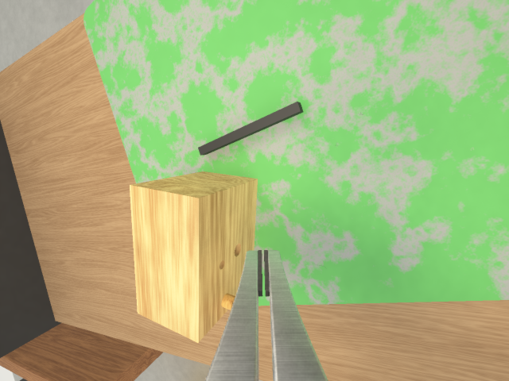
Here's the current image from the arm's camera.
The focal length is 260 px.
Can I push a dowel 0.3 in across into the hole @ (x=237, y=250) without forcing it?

Yes

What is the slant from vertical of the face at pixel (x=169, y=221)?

90 degrees

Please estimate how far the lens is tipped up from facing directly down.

29 degrees

